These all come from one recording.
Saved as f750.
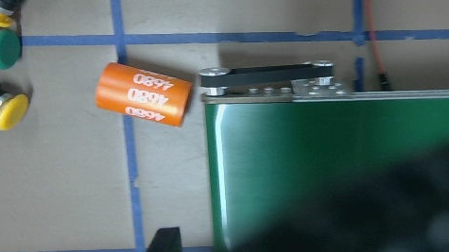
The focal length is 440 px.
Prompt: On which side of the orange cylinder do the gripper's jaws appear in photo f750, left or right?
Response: Right.

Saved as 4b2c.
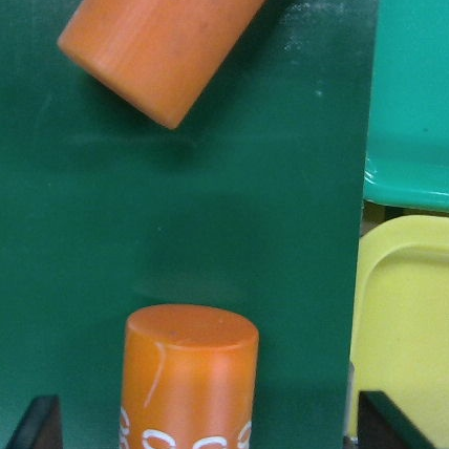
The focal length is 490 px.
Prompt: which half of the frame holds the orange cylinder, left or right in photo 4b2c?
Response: Left.

